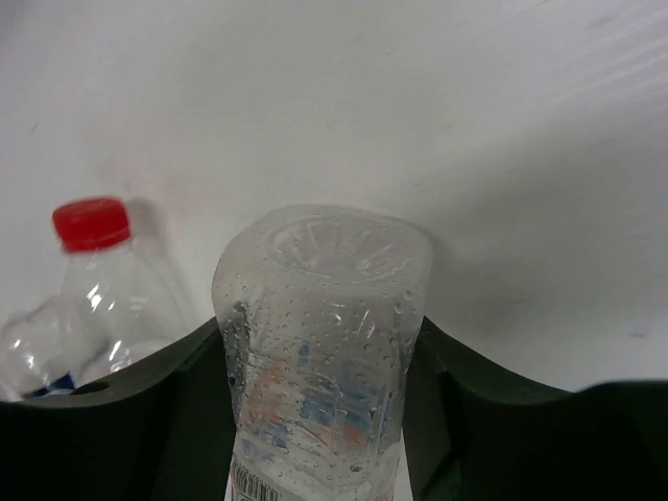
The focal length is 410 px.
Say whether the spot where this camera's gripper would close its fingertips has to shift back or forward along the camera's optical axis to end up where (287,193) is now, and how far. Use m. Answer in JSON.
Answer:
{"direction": "forward", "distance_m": 0.020}

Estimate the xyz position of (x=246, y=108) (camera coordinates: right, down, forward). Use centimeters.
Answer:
(-3.5, -5.7, 16.2)

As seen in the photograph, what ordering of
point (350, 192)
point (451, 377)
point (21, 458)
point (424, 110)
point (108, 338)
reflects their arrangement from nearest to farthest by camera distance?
point (21, 458), point (451, 377), point (424, 110), point (350, 192), point (108, 338)

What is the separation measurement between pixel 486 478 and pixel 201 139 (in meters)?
0.166

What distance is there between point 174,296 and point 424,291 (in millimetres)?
147

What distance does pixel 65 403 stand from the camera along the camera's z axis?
0.195 feet

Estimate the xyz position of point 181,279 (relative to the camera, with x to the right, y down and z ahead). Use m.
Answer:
(-0.086, 0.014, 0.228)

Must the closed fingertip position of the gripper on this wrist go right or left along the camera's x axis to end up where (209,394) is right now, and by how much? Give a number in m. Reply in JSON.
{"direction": "left", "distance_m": 0.025}

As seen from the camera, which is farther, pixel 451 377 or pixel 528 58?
pixel 528 58

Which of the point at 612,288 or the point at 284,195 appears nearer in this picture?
the point at 612,288

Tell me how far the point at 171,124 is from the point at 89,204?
0.063 metres

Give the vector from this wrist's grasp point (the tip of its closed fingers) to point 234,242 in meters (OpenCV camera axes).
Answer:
(-0.042, -0.024, 0.043)

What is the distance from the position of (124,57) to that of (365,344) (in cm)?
16.8

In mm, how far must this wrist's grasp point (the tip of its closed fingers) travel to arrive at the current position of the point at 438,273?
44

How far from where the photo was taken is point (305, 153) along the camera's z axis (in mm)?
158

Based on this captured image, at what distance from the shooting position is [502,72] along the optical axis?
11.6 cm

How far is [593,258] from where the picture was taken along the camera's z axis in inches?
4.90

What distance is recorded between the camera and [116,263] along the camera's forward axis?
21.4cm

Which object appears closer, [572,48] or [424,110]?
[572,48]

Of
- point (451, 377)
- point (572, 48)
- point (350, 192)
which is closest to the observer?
point (451, 377)

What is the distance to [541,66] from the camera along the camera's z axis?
0.366 feet

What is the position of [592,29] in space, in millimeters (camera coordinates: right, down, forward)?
(65, -57, 103)

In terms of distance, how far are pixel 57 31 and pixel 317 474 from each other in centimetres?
22.7

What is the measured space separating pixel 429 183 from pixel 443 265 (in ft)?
0.100

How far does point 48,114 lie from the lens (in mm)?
225

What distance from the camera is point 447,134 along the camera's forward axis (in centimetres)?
13.0

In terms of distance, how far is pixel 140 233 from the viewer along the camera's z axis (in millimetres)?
228
